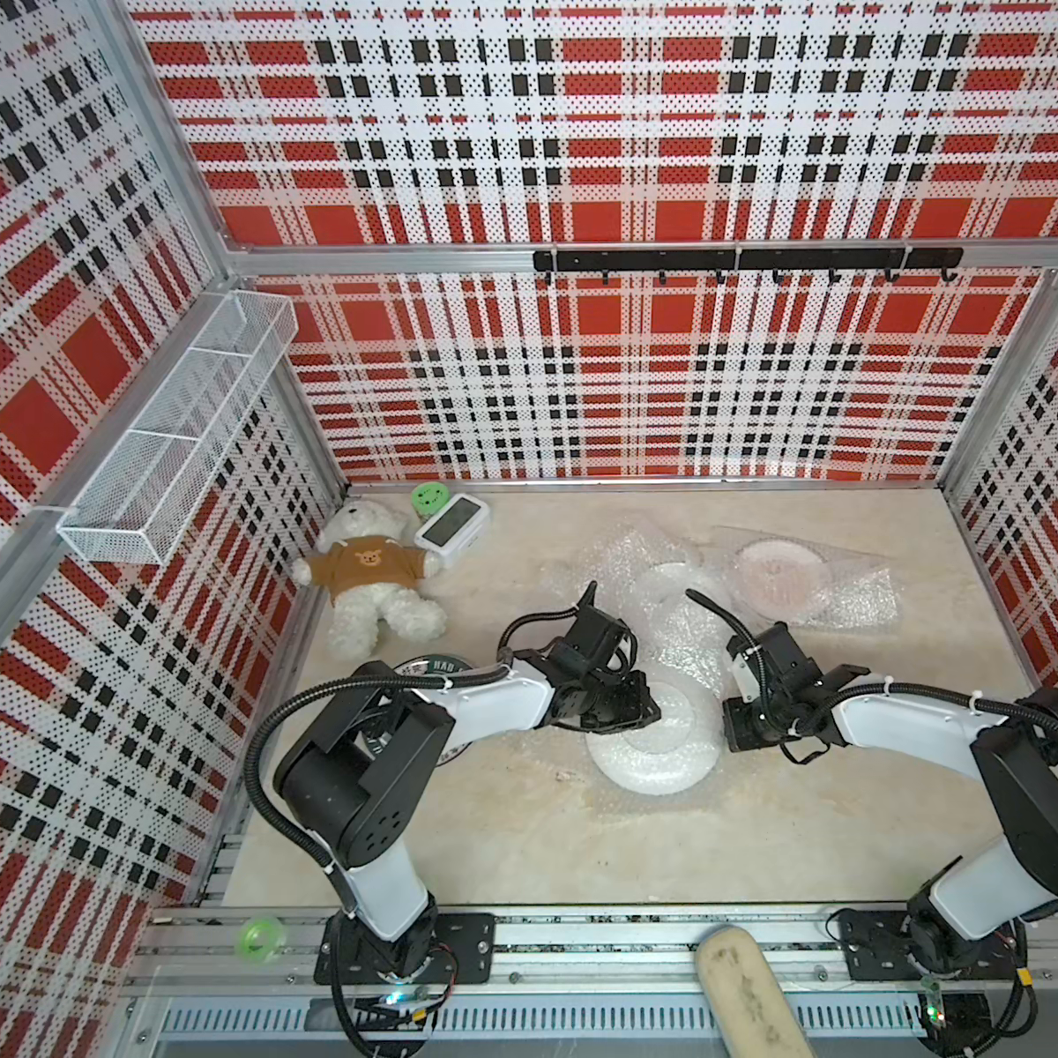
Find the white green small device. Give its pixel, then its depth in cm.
(445, 534), 110.0 cm
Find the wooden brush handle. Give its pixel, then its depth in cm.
(754, 1013), 67.2 cm
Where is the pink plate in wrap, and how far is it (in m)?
(782, 580), 1.085 m
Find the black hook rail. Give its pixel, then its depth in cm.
(718, 264), 89.4 cm
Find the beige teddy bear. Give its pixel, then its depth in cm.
(376, 575), 103.0 cm
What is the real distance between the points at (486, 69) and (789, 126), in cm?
37.2
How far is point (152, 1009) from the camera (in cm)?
72.3
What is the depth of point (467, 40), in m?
0.734
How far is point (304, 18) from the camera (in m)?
0.718
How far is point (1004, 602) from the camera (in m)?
1.117
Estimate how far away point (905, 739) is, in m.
0.578
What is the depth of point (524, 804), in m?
0.862
